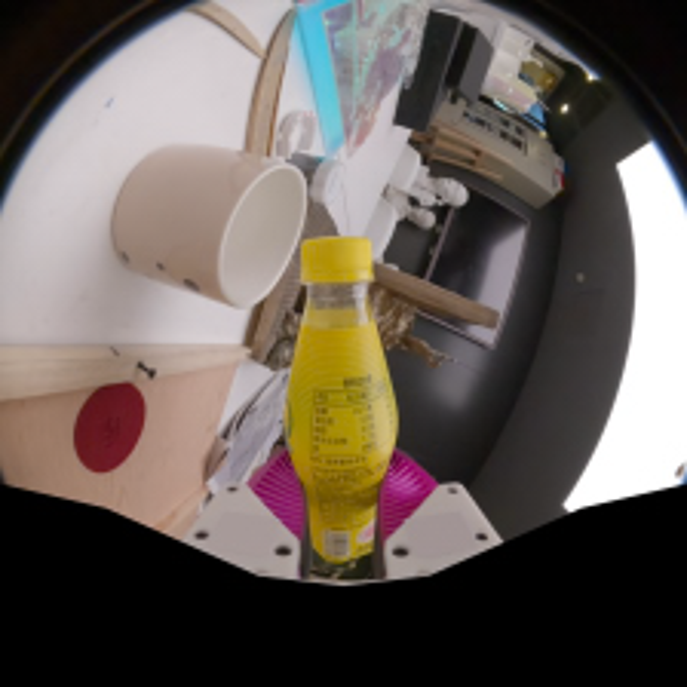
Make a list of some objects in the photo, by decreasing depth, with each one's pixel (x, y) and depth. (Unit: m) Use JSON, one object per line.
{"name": "black monitor", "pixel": [479, 253], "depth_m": 2.255}
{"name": "white figurine", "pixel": [400, 200], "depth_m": 2.134}
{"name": "white figurine", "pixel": [427, 191], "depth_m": 2.061}
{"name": "white mug", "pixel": [216, 222], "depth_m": 0.088}

